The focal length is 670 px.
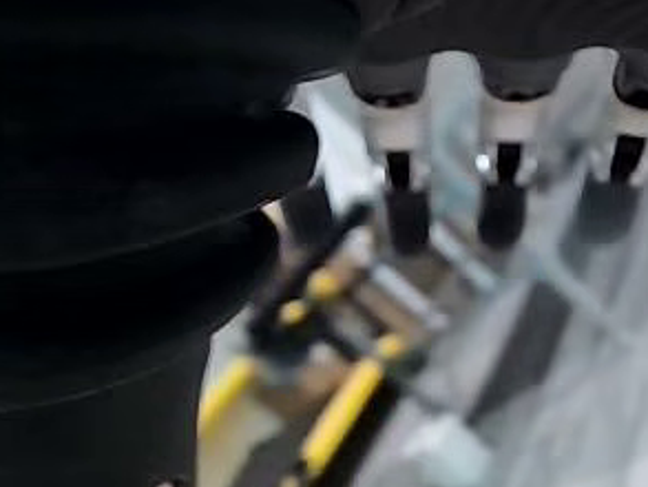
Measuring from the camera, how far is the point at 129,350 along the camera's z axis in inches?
2.78

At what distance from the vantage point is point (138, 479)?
0.307ft

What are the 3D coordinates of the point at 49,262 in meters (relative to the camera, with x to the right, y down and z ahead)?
(-0.022, 0.002, 0.060)

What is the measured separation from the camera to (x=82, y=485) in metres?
0.09

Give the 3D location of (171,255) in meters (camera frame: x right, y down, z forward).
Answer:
(-0.016, 0.002, 0.073)

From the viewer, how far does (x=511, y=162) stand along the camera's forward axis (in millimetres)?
169

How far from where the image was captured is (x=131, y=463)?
0.09 m

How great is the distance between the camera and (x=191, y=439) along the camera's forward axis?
0.10m

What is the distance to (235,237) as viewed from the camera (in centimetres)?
8.0

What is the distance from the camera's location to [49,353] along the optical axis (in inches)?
2.68

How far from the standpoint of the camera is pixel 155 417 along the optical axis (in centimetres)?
8.9

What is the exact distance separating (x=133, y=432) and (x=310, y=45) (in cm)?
5.5

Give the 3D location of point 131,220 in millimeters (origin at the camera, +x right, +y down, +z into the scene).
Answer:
(-16, -2, 61)
